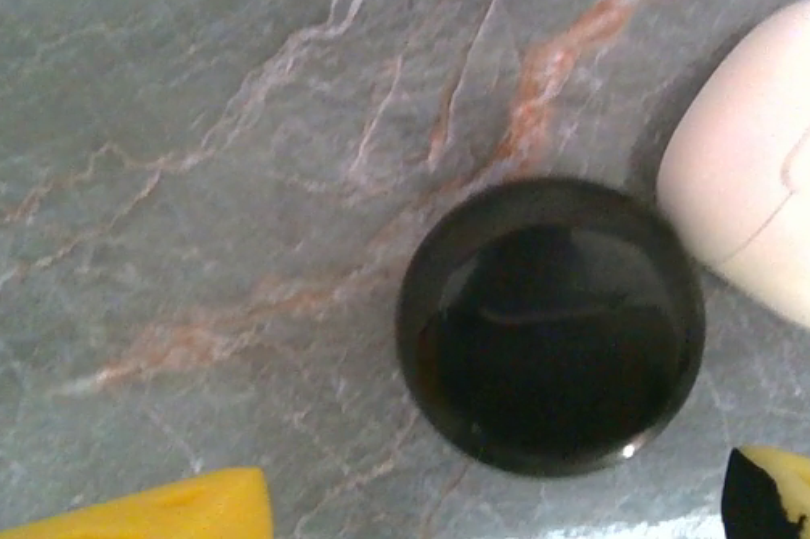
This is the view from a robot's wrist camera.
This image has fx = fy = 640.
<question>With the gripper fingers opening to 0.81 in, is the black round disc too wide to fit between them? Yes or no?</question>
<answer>Yes.</answer>
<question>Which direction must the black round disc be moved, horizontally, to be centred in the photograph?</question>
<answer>Left.</answer>
